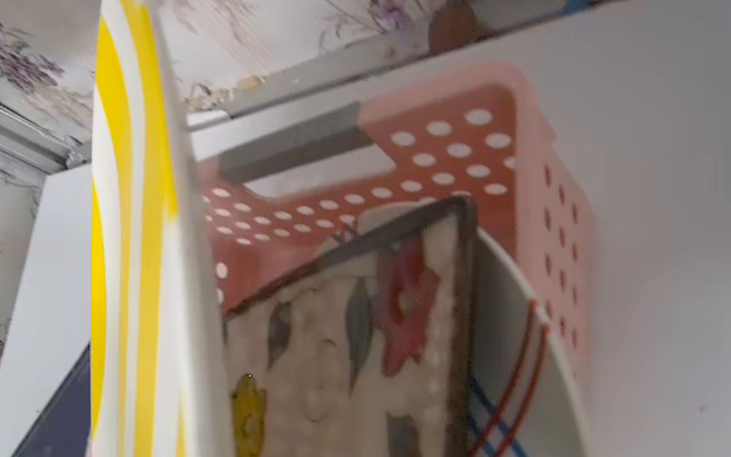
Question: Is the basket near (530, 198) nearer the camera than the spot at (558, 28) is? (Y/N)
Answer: Y

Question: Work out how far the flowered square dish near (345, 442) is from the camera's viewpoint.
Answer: ~22.5 cm

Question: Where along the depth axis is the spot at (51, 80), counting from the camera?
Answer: ~52.7 cm

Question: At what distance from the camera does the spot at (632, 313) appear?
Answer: ~26.3 cm

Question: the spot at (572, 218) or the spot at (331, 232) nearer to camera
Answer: the spot at (572, 218)

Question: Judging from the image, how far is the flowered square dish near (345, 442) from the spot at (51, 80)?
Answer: ~44.9 cm

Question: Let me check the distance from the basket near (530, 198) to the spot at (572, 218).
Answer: ~4.9 cm

